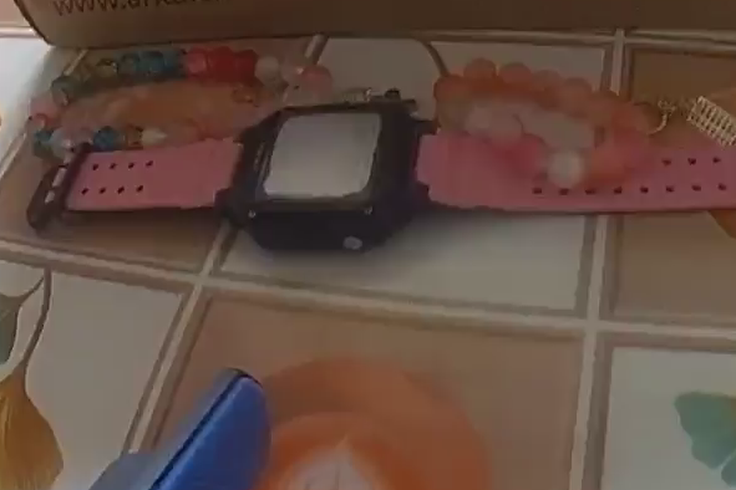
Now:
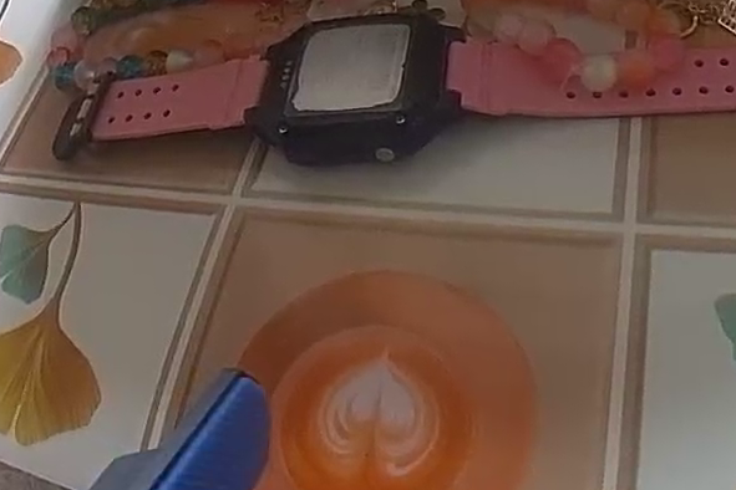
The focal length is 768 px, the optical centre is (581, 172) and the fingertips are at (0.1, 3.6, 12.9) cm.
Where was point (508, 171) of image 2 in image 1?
[474, 265]
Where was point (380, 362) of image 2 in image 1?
[340, 448]
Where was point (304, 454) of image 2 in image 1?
out of view
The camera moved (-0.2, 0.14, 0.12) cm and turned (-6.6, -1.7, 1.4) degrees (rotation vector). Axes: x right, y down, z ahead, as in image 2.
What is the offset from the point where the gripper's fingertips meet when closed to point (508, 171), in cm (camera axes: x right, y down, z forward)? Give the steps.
Same point in image 1: (474, 265)
Lens distortion: small
With the camera's turn undone = (474, 265) rotated by (6.6, 1.7, -1.4) degrees = (499, 178)
Parallax in x = 499 - 508 = -9 px, too small to triangulate
Estimated depth ~ 15.3 cm
Right of the camera = (x - centre x) * depth / focal length = (508 - 581) * 15.3 / 768 = -1.5 cm
Down from the camera = (y - centre y) * depth / focal length = (171 - 172) * 15.3 / 768 = 0.0 cm
Offset = (right, down, depth) - fingertips = (-1.5, 0.0, 15.3) - (0.1, 3.6, 12.9) = (-1.6, -3.6, 2.4) cm
Between the fingers? no
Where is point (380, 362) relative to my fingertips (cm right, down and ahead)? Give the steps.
Same point in image 1: (340, 448)
Lens distortion: too large to triangulate
Estimated depth ~ 13.0 cm
Right of the camera ~ -3.6 cm
Down from the camera ~ 3.4 cm
Offset = (right, down, depth) - fingertips = (-3.6, 3.4, 13.0) - (0.1, 3.6, 12.9) = (-3.7, -0.2, 0.1) cm
Between the fingers? maybe
